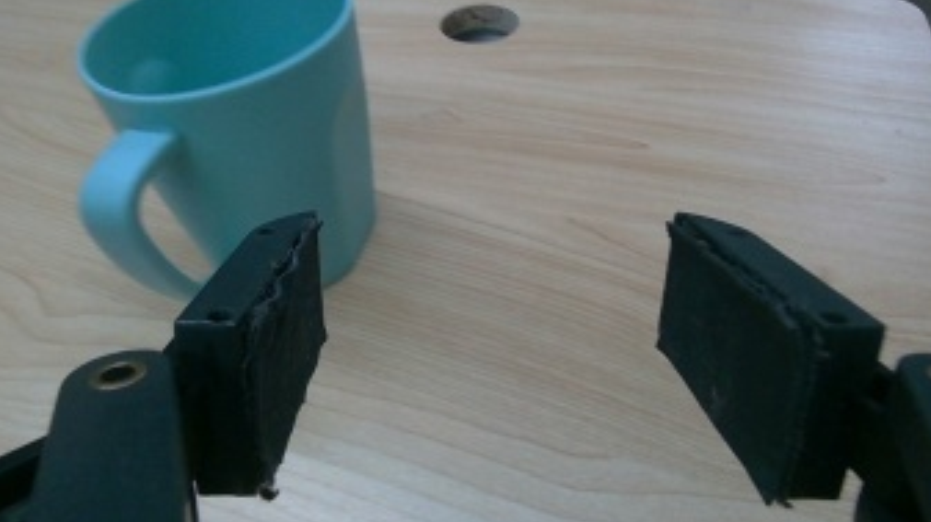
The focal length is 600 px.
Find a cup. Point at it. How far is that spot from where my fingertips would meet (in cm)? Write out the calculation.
Where the fingertips would meet: pixel (488, 250), depth ≈ 11.2 cm
Cup: pixel (219, 59), depth ≈ 23.2 cm
Forward = object depth - fingertip depth = 23.2 - 11.2 = 12.0 cm
Right of the fingertips ≈ -9.5 cm
Down from the fingertips ≈ -6.7 cm
Distance = √(forward² + right² + down²) = √(12.0² + (-9.5)² + (-6.7)²) = 16.7 cm
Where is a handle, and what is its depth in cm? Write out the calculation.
Pixel: (139, 153)
Edge pixels: (123, 131), (144, 284)
Size in the image = √((144 - 123)² + (284 - 131)²) = 154 px
Real size ≈ 4.5 cm
Distance = focal length · real size / size in the image = 600 · 4.5 / 154 = 17.5 cm
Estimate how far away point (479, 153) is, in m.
0.290
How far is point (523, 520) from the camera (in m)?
0.172
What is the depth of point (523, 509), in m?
0.174
